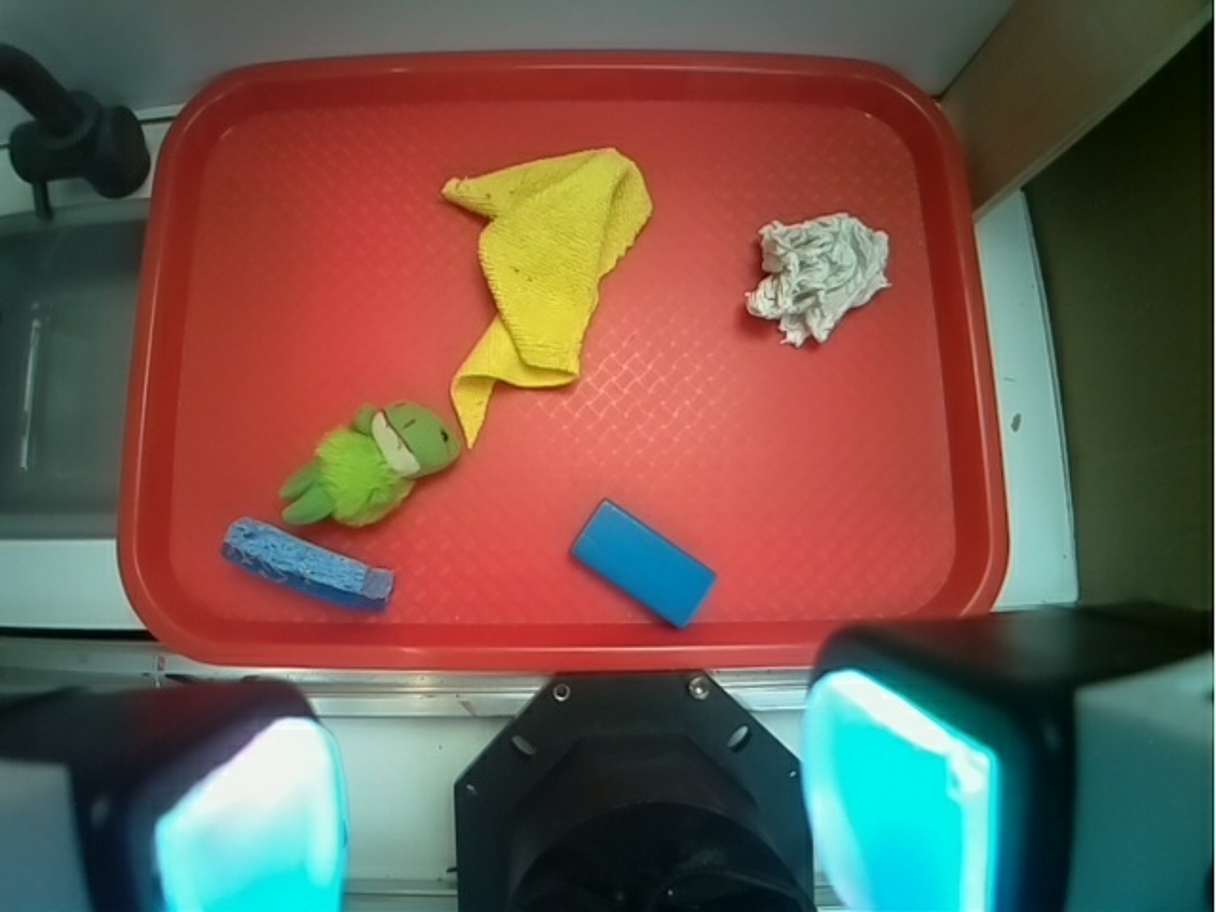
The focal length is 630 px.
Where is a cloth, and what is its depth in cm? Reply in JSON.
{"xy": [548, 265], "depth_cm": 29.3}
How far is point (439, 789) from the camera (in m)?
0.28
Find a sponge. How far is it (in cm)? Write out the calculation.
Location: (304, 563)
Endpoints: (227, 536), (387, 597)
Apparent span = sqrt((387 - 227)**2 + (597 - 536)**2) = 171 px
Real span ~ 7.6 cm
Depth = focal length * real span / apparent span = 630 * 7.6 / 171 = 28.0 cm
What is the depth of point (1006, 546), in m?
0.28
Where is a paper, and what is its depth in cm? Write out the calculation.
Location: (819, 280)
Endpoints: (815, 341), (821, 216)
Apparent span = sqrt((821 - 815)**2 + (341 - 216)**2) = 125 px
Real span ~ 5.9 cm
Depth = focal length * real span / apparent span = 630 * 5.9 / 125 = 29.7 cm
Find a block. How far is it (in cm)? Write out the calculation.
Location: (643, 563)
Endpoints: (585, 524), (702, 605)
Apparent span = sqrt((702 - 585)**2 + (605 - 524)**2) = 142 px
Real span ~ 6.4 cm
Depth = focal length * real span / apparent span = 630 * 6.4 / 142 = 28.4 cm
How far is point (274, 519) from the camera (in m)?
0.29
